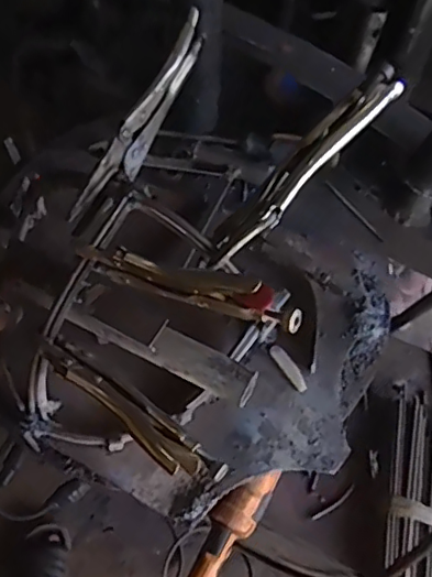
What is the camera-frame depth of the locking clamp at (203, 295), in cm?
43.3
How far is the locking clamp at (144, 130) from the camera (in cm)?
51.3
